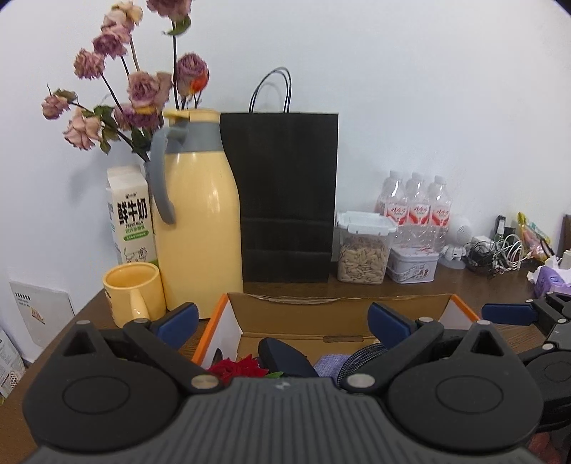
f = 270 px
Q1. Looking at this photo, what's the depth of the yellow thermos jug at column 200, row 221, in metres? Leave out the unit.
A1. 0.352

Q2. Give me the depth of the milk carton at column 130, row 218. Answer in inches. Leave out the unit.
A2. 16.7

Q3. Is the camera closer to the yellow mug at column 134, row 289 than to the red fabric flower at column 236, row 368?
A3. No.

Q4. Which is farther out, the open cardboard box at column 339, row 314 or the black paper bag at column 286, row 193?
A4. black paper bag

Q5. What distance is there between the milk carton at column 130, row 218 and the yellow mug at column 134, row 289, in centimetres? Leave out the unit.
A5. 16.5

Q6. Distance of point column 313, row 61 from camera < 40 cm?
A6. No.

